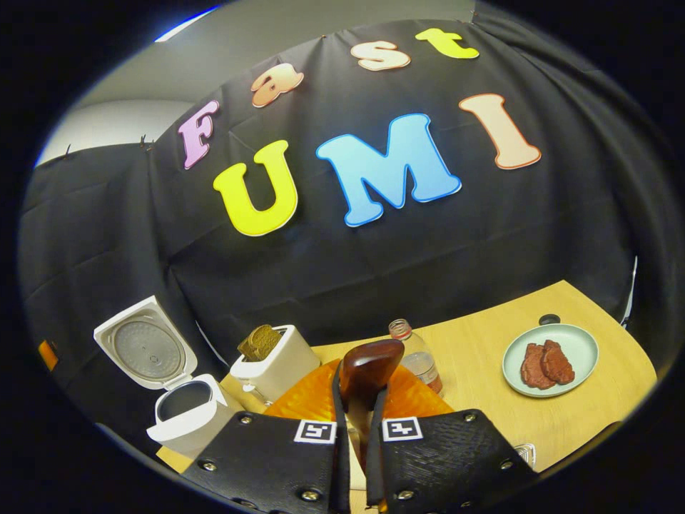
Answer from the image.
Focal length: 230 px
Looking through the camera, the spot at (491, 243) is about 53.7 cm away.
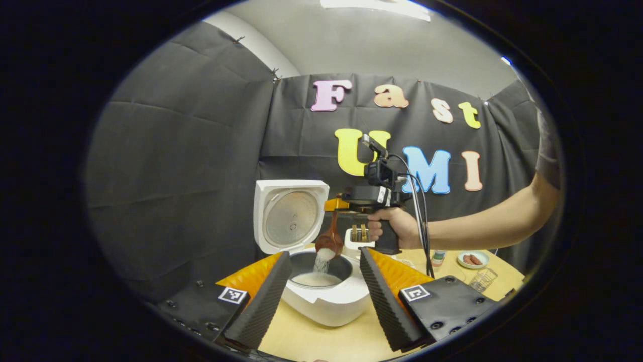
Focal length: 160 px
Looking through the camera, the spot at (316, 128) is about 100.4 cm away.
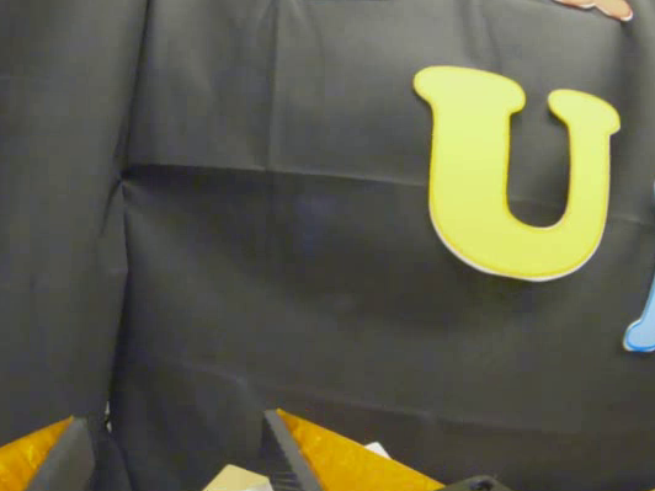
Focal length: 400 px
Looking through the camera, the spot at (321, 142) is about 59.9 cm away.
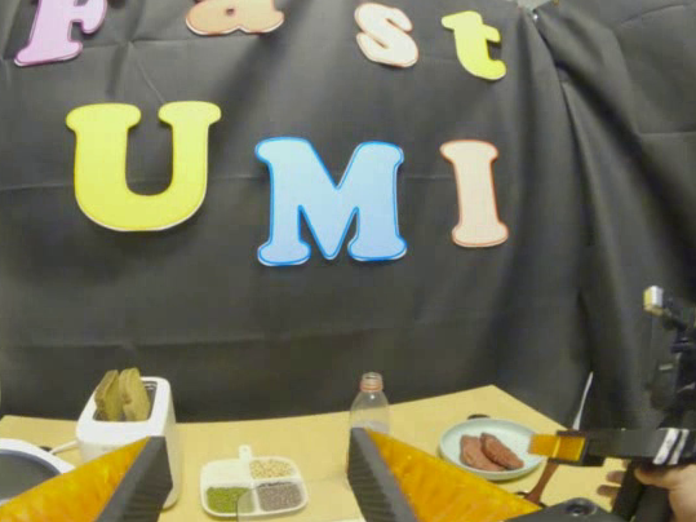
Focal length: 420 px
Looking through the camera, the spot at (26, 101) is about 67.8 cm away.
